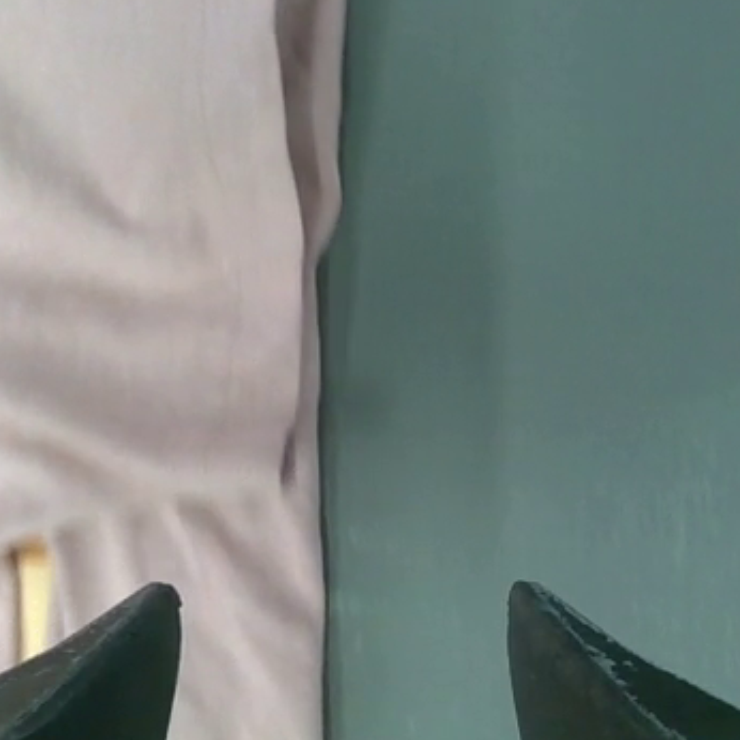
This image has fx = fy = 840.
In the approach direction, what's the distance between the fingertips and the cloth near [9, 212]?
The cloth near [9, 212] is 0.118 meters ahead.
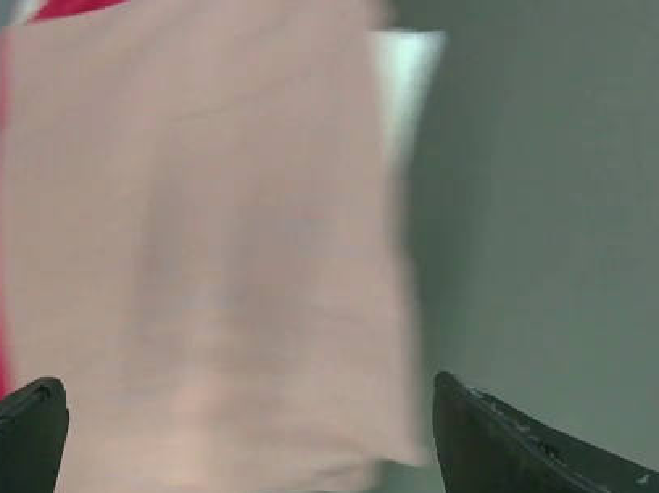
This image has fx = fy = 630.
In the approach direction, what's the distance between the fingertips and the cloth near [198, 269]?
The cloth near [198, 269] is 0.124 meters ahead.
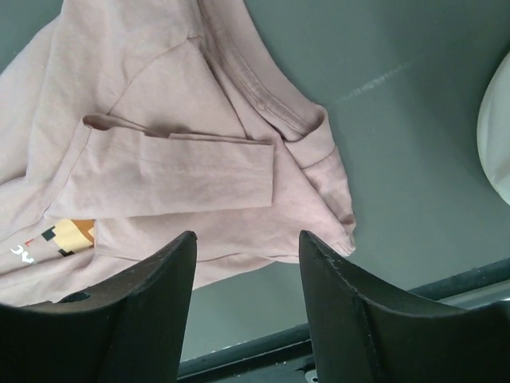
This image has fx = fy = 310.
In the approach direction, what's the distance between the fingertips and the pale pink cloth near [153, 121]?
The pale pink cloth near [153, 121] is 0.115 meters ahead.
